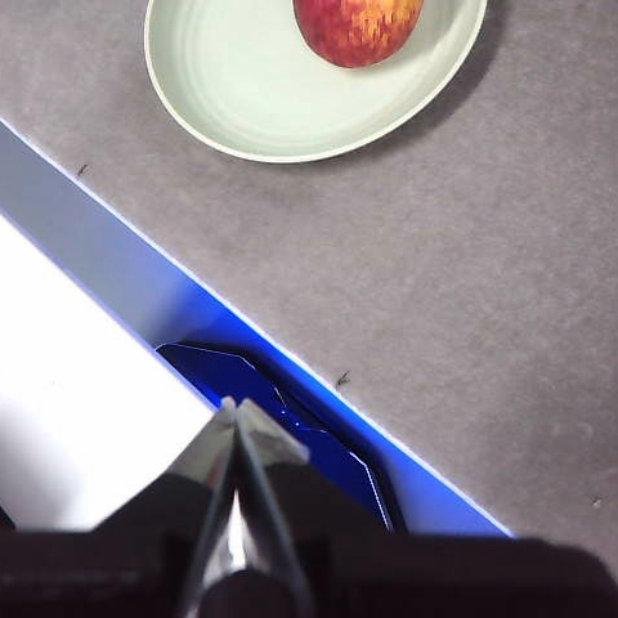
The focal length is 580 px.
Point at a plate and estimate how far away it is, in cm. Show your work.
Pixel: (240, 89)
Endpoints: (152, 81), (448, 81)
Apparent span = 448 - 152 = 296 px
Actual span: about 17.3 cm
Distance = focal length * actual span / apparent span = 580 * 17.3 / 296 = 33.9 cm
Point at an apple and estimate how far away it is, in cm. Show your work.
Pixel: (355, 26)
Endpoints: (301, 34), (411, 34)
Apparent span = 411 - 301 = 110 px
Actual span: about 5.8 cm
Distance = focal length * actual span / apparent span = 580 * 5.8 / 110 = 30.6 cm
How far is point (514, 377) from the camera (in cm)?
28.8
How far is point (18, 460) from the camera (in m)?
0.357
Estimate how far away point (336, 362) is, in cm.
31.5
